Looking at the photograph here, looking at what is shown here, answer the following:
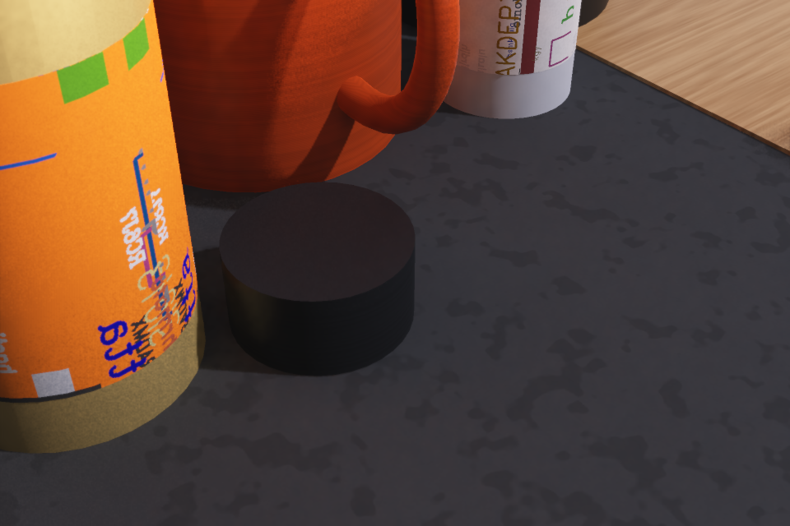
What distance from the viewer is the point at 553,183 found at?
0.285m

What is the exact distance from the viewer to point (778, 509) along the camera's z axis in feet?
0.651

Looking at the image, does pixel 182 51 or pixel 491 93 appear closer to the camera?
pixel 182 51

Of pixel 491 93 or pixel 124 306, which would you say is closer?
pixel 124 306

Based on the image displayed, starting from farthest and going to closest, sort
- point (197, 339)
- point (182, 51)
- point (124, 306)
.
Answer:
1. point (182, 51)
2. point (197, 339)
3. point (124, 306)

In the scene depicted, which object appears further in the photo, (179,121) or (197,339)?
(179,121)

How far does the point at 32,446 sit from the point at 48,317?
0.035 meters

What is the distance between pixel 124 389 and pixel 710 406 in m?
0.123

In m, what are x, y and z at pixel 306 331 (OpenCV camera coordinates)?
(-0.019, 0.015, 0.218)

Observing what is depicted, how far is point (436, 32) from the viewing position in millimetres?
233

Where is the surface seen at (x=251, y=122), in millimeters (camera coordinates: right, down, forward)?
(-37, -37, 268)

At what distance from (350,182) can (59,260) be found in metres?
0.116

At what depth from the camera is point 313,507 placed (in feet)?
0.652

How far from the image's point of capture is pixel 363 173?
289 millimetres

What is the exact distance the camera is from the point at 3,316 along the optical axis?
0.610ft

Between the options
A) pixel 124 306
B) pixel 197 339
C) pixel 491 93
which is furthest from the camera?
pixel 491 93

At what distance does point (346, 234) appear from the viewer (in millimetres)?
230

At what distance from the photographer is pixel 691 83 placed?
0.326m

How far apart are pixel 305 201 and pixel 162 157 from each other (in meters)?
0.053

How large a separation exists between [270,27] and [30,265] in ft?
0.322

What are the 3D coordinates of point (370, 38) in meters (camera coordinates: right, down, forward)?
(-0.006, -0.059, 0.271)

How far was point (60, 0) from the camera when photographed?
0.157 metres

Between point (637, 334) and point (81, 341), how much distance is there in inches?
4.85
